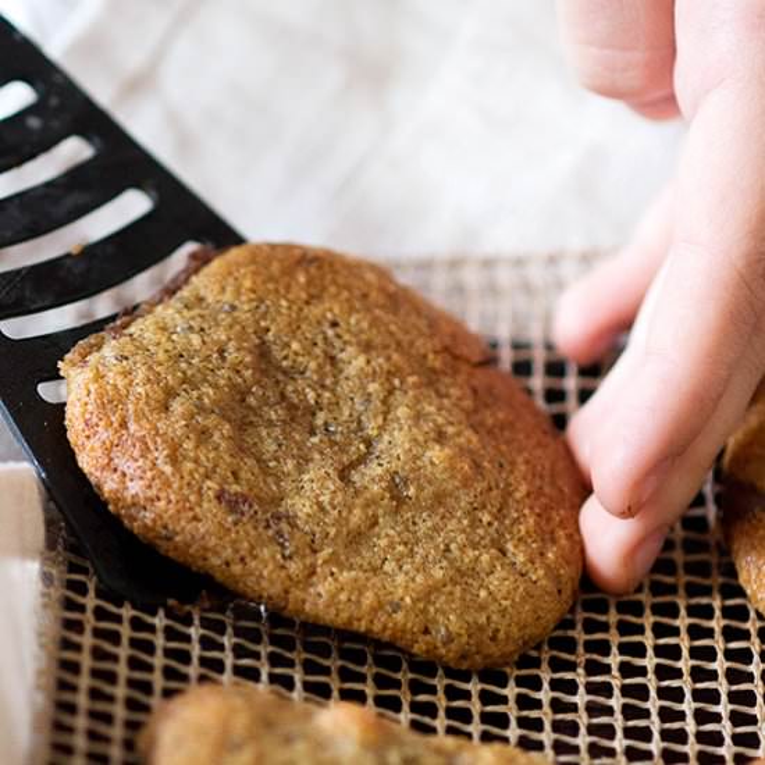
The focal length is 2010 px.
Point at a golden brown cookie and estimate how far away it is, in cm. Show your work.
Position in the image: (333, 454)
Edge pixels: (91, 337), (579, 575)
Size in the image = √((579 − 91)² + (575 − 337)²) = 543 px
Actual size ≈ 8.5 cm
Depth = focal length × actual size / size in the image = 2010 × 8.5 / 543 = 31.5 cm
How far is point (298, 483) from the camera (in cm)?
30.8
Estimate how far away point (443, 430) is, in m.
0.326
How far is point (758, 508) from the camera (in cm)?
33.1
